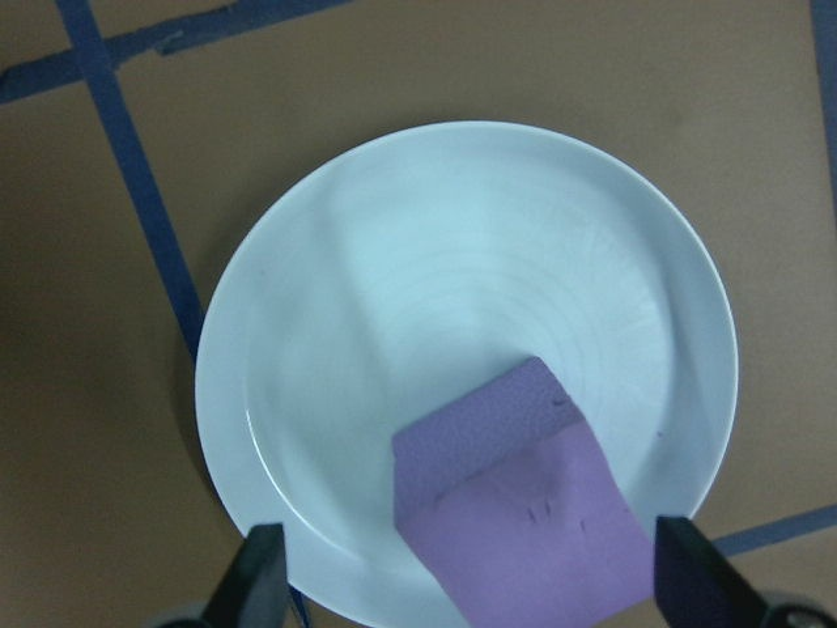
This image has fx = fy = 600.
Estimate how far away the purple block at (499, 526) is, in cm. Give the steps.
True size ≈ 6.0 cm
Edges: (426, 567), (609, 466)
Size in the image = √((609 − 426)² + (567 − 466)²) = 209 px
Depth = focal length × true size ÷ size in the image = 600 × 6.0 ÷ 209 = 17.2 cm
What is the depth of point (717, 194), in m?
0.221
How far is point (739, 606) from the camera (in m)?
0.109
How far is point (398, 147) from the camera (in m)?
0.201
